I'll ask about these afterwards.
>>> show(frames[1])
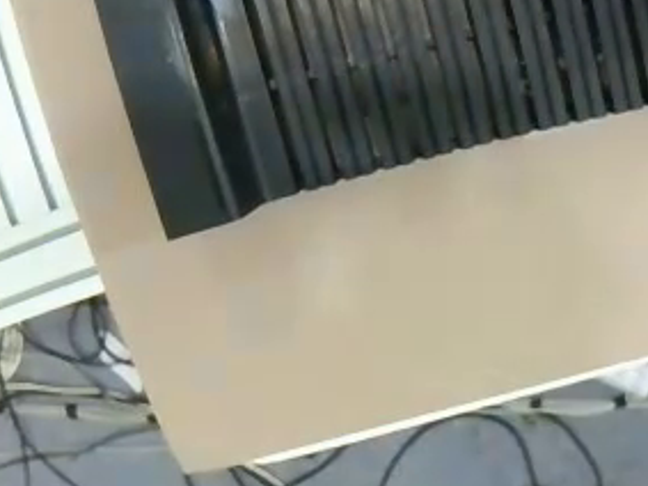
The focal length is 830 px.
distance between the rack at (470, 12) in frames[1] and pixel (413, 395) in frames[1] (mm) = 171
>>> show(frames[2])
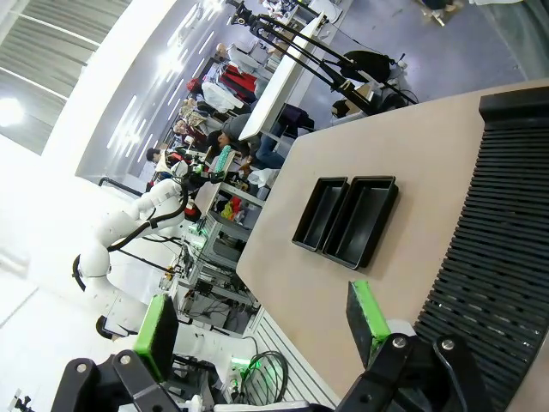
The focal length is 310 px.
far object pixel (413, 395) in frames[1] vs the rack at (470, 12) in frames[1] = pixel (413, 395) in frames[1]
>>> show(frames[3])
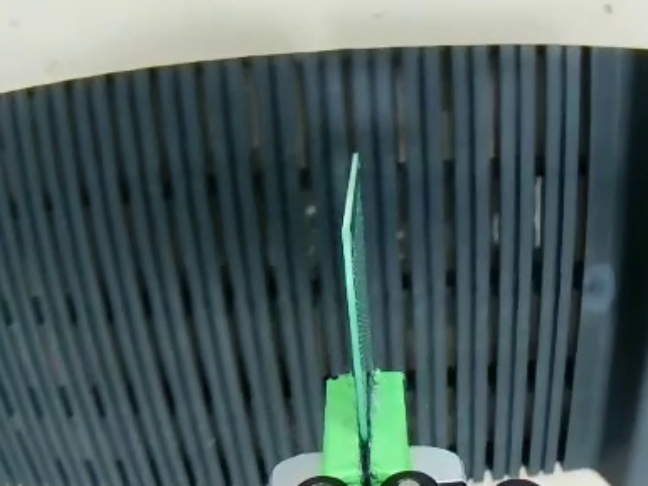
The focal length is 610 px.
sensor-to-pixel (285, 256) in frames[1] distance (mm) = 359
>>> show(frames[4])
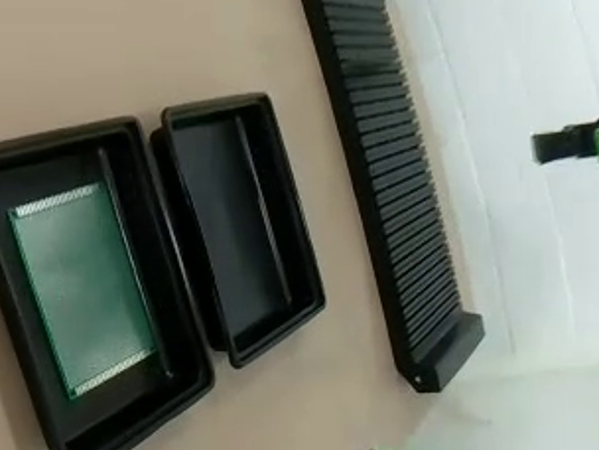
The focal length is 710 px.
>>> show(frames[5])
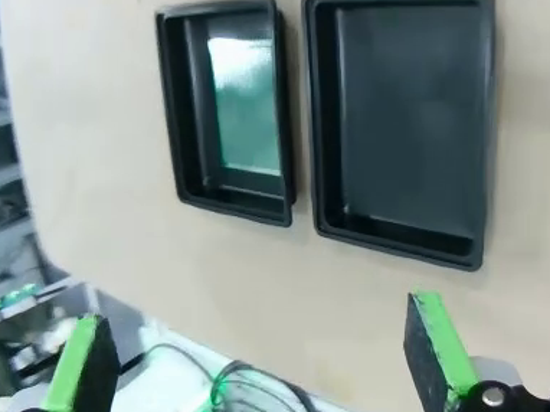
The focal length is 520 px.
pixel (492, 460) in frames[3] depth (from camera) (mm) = 237
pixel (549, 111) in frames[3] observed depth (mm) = 187
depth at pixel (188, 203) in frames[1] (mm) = 307
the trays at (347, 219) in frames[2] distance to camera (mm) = 663
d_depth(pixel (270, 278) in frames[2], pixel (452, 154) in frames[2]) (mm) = 433
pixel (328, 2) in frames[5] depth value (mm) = 342
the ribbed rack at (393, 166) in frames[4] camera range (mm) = 788
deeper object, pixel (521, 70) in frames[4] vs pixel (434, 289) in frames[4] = pixel (521, 70) in frames[4]
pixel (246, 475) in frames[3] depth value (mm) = 244
